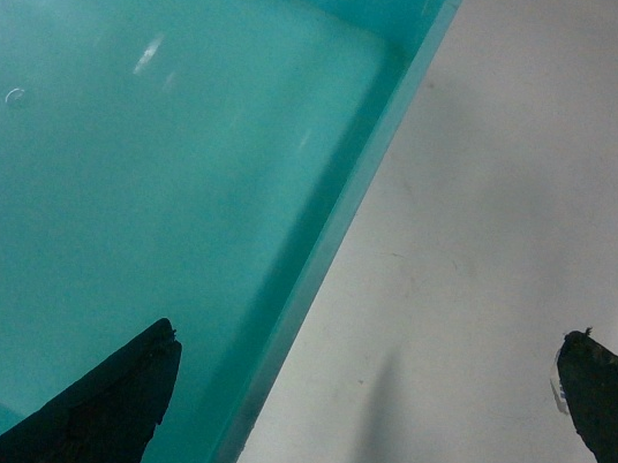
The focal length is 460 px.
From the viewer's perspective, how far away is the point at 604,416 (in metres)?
0.084

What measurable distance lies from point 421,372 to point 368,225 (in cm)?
6.5

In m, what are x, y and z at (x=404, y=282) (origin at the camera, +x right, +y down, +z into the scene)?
(0.040, 0.022, 0.194)

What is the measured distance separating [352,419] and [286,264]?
0.220 ft

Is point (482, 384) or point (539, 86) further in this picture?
point (539, 86)

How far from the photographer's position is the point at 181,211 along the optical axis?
200 mm

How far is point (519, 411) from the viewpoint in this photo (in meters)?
0.184

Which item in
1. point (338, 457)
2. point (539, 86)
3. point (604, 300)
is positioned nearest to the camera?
point (338, 457)

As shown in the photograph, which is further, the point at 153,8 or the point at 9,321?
the point at 153,8

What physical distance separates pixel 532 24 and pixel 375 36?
8.7 centimetres

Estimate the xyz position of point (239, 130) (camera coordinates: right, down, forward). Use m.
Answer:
(-0.032, -0.046, 0.211)

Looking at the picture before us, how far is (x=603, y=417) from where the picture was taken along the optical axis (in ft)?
0.275

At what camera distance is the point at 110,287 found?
19.0 cm

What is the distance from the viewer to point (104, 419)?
74 millimetres

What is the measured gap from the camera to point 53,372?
7.14 inches

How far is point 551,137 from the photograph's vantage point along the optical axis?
0.218 meters

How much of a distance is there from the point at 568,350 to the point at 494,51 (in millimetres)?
182

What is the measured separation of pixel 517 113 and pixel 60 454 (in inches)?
8.83

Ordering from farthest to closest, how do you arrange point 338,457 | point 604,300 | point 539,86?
1. point 539,86
2. point 604,300
3. point 338,457

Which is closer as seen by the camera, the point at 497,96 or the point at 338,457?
the point at 338,457

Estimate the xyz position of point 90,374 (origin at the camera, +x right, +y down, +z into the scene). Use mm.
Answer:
(-38, 25, 81)

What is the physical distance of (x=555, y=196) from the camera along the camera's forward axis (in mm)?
210

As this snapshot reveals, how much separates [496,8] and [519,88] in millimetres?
48
